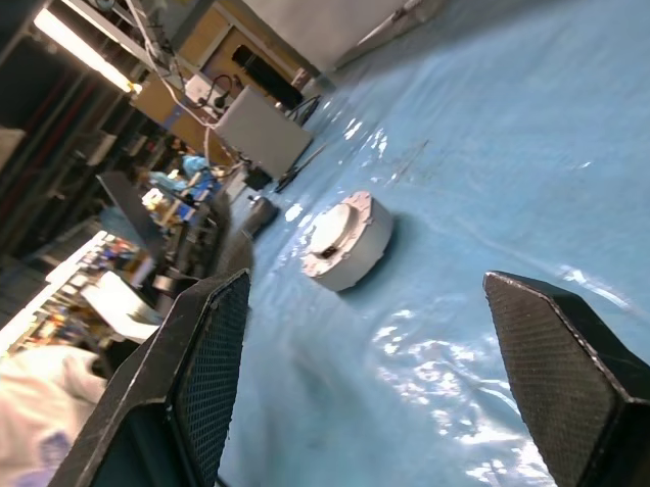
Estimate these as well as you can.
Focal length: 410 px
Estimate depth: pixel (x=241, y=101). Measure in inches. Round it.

29 inches

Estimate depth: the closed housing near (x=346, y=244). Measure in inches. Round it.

13 inches

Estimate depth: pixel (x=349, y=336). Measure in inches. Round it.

12 inches

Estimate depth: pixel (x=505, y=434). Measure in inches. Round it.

7 inches

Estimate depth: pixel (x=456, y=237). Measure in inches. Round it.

11 inches

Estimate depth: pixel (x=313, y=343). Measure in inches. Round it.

14 inches

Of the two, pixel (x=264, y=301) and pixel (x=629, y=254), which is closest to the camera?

pixel (x=629, y=254)

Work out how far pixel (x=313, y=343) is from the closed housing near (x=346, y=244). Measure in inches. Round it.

4 inches

